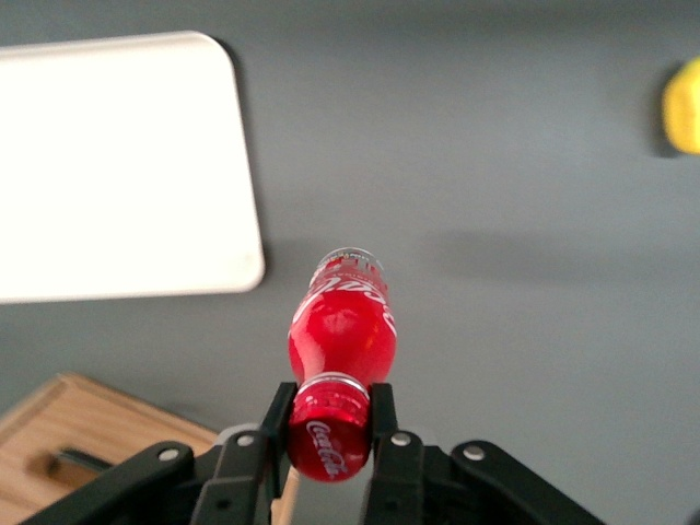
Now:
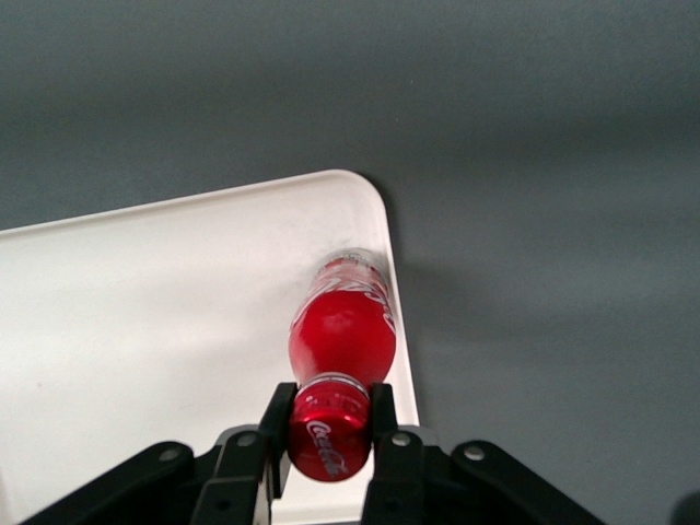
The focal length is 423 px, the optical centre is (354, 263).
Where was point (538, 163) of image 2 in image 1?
[352, 48]
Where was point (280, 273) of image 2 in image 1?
[164, 117]
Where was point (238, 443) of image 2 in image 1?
on the gripper
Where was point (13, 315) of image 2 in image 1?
out of view
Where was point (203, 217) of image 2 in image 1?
[104, 66]
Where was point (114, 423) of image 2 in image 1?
[44, 224]
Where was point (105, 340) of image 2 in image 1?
[32, 159]
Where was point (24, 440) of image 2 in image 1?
out of view
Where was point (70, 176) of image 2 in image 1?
out of view
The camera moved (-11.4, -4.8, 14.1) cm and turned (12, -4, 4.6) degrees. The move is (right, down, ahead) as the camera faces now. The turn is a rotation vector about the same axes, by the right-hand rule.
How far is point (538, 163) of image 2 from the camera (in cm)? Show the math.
Match in image 1: (352, 48)
Lens distortion: small
With the camera's turn undone = (352, 48) rotated by (-12, 4, -4.6) degrees = (368, 150)
Parallax in x = 368 - 538 = -170 px
Pixels from centre = 368 - 354 = 14 px
Depth = (focal length * move right - pixels from centre * move ahead) / parallax = (423 * (-11.4) - 14 * 14.1) / (-170) = (-4822.2 - 197.4) / (-170) = -5019.6 / (-170) = 29.5 cm
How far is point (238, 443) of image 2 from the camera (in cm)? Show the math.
Match in image 1: it moves with the camera, so can't triangulate
Estimated depth ≈ 10.7 cm
